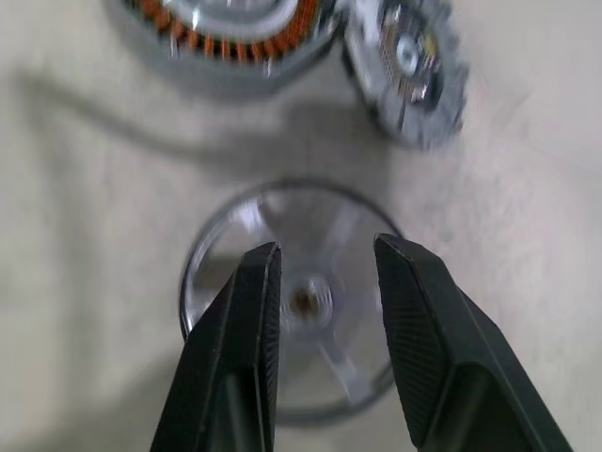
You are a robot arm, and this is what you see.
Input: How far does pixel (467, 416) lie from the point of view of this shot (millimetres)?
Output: 61mm
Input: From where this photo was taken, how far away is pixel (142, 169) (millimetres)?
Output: 132mm
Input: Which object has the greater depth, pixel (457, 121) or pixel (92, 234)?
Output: pixel (457, 121)
